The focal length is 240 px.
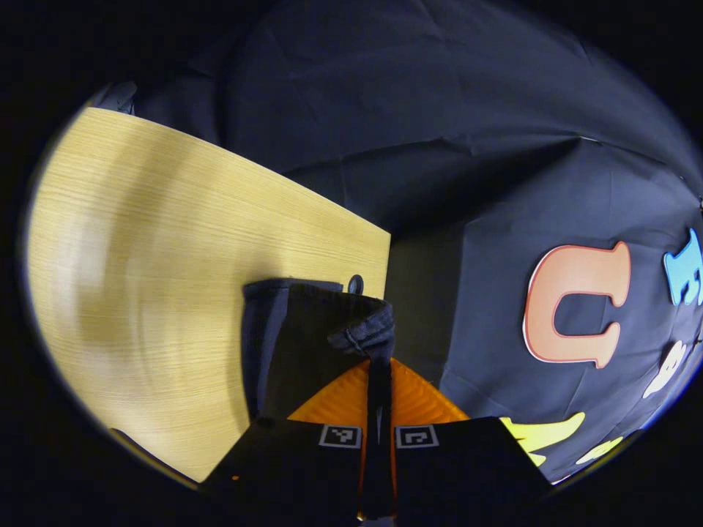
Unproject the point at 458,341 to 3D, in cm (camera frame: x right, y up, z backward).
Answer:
(20.7, -17.6, -40.1)

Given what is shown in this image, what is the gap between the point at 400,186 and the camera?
50.7 cm

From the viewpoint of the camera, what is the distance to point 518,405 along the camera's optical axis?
31.2cm

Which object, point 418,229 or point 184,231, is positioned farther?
point 418,229

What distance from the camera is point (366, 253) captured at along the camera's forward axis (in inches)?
18.83

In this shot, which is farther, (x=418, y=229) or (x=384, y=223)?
(x=384, y=223)

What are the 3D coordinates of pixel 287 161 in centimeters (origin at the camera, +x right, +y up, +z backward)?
(-18.4, 31.5, -57.2)

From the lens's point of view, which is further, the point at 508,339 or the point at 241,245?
the point at 508,339

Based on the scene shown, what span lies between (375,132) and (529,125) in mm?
349

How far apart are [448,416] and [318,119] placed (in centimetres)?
60.3

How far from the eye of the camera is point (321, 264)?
0.361 m

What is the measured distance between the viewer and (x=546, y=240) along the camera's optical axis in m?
0.326

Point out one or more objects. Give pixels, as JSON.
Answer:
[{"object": "cuff", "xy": [364, 338]}]

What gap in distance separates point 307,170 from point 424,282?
0.447m

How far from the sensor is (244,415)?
225mm

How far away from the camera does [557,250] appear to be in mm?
314

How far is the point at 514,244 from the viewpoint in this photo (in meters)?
0.360

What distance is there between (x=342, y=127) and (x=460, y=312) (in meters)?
0.522
